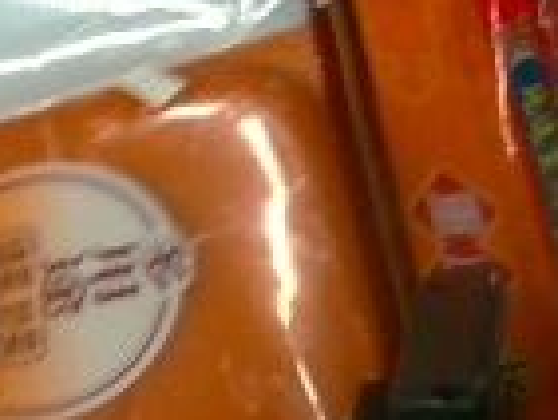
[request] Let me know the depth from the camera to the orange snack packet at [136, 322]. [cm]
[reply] about 11.1 cm
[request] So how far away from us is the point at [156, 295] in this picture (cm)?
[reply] about 11.2 cm
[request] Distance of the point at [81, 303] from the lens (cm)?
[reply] about 11.3 cm
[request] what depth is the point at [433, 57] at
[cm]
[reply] about 12.5 cm
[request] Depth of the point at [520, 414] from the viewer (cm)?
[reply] about 9.0 cm
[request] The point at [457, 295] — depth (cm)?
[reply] about 8.9 cm
